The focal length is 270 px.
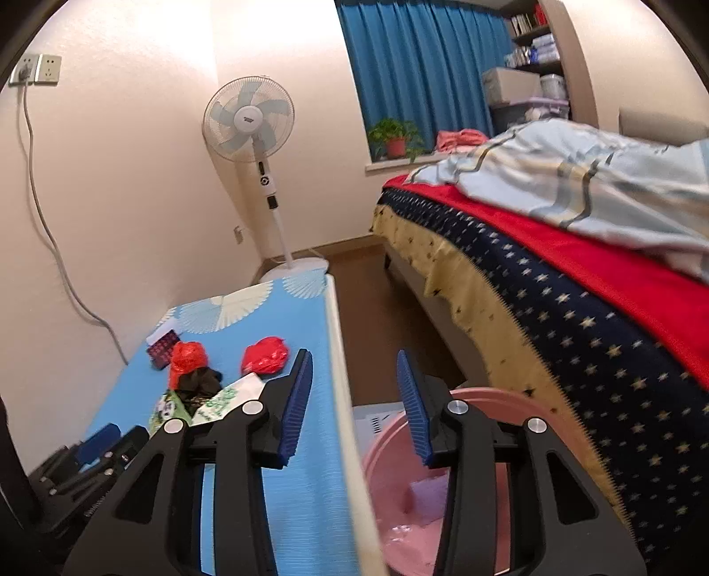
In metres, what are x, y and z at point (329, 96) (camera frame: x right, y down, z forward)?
(-0.145, -1.105, 1.254)

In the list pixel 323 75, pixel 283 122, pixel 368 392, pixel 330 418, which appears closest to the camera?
pixel 330 418

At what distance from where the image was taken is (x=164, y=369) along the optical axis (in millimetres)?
410

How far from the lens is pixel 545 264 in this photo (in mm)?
256

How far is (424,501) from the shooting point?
0.340 metres

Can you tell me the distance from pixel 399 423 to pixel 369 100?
223.7cm

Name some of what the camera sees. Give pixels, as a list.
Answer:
- pink bin [503,509]

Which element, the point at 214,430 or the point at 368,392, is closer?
the point at 214,430

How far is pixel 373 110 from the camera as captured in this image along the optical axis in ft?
5.994

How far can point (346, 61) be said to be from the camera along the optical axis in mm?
1163

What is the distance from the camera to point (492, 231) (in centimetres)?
35.5

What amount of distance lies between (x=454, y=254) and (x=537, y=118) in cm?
196.6

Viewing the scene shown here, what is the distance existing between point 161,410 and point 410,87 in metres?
2.491

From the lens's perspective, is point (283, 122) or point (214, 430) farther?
point (283, 122)

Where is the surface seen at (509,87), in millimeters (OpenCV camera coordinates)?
(1274, -1669, 1489)

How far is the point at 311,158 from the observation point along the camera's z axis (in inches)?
55.35

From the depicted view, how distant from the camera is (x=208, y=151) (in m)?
1.012

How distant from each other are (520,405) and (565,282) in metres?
0.162
